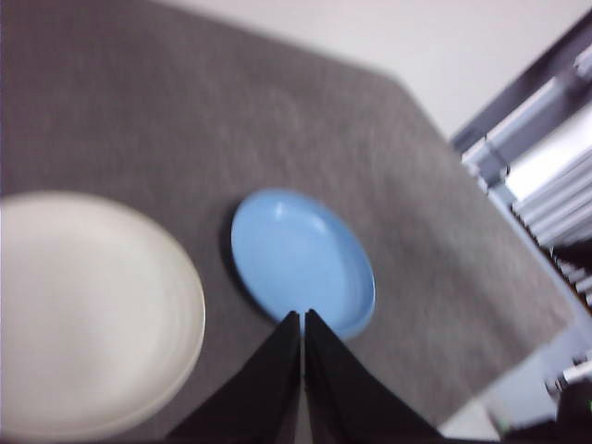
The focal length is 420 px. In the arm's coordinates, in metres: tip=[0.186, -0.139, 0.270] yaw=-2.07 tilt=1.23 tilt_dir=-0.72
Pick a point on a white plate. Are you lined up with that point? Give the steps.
White plate: pixel (88, 337)
Where the gripper would land if lowered straight down: below the picture
Gap right in the picture ≈ -0.048 m
Gap up in the picture ≈ 0.109 m
Picture right, in the arm's axes = (cos(yaw), sin(yaw)) = (cos(-2.07), sin(-2.07)) = (-0.479, -0.878)
Picture up, in the arm's axes = (-sin(yaw), cos(yaw)) = (0.878, -0.479)
Move = gap right · picture right + gap up · picture up = -0.048 · (-0.479, -0.878) + 0.109 · (0.878, -0.479) = (0.119, -0.010) m
Target = tip + move = (0.186, -0.139) + (0.119, -0.010) = (0.305, -0.149) m
Length of the move = √(0.119² + (-0.010)²) = 0.119 m
Lined up (within 0.02 m)? 0.119 ≥ 0.02, so no
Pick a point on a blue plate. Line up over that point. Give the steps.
Blue plate: pixel (302, 259)
Where the gripper would land if lowered straight down: below the picture
Gap right in the picture ≈ 0.140 m
Gap up in the picture ≈ 0.265 m
Picture right, in the arm's axes = (cos(yaw), sin(yaw)) = (cos(-2.07), sin(-2.07)) = (-0.479, -0.878)
Picture up, in the arm's axes = (-sin(yaw), cos(yaw)) = (0.878, -0.479)
Move = gap right · picture right + gap up · picture up = 0.140 · (-0.479, -0.878) + 0.265 · (0.878, -0.479) = (0.166, -0.250) m
Target = tip + move = (0.186, -0.139) + (0.166, -0.250) = (0.352, -0.389) m
Length of the move = √(0.166² + (-0.250)²) = 0.300 m
Lined up before the move (within 0.02 m)? 0.300 ≥ 0.02, so no
